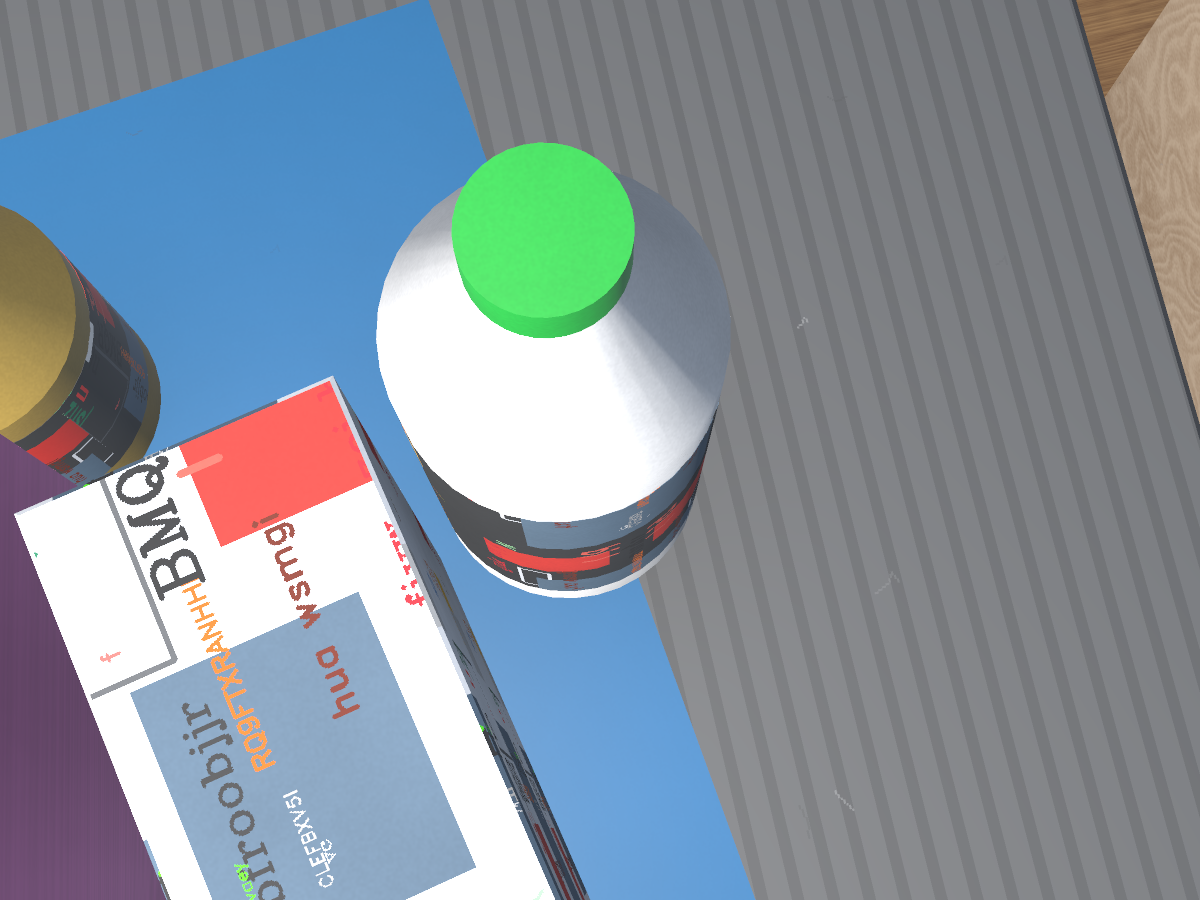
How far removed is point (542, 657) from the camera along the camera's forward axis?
50.8 centimetres

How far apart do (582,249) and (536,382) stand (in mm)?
36

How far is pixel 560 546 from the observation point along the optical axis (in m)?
0.421

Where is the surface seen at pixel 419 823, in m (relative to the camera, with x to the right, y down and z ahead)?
(-0.028, 0.058, 0.296)

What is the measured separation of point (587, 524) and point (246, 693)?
0.111 m

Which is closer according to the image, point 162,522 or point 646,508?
point 162,522

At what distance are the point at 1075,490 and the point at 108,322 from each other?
256mm

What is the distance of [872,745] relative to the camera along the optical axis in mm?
503

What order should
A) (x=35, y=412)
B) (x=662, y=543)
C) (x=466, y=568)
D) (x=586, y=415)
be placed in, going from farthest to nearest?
(x=466, y=568) → (x=662, y=543) → (x=35, y=412) → (x=586, y=415)

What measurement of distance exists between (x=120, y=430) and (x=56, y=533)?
0.190 meters

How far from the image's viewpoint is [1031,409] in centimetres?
52.1

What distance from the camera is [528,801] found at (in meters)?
0.346

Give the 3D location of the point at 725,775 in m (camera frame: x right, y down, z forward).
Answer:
(0.033, 0.085, 0.501)

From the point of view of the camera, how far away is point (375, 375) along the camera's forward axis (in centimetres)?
52.3

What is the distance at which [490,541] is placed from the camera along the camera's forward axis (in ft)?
1.444

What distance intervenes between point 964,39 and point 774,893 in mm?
242

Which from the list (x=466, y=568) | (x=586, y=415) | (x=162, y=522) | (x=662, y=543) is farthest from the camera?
(x=466, y=568)

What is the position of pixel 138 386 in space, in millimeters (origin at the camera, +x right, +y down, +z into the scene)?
(-119, -16, 497)

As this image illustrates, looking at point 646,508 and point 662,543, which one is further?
point 662,543

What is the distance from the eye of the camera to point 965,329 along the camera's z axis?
52.5 cm

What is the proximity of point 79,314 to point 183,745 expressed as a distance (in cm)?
17.2

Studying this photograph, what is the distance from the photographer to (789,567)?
0.512 metres
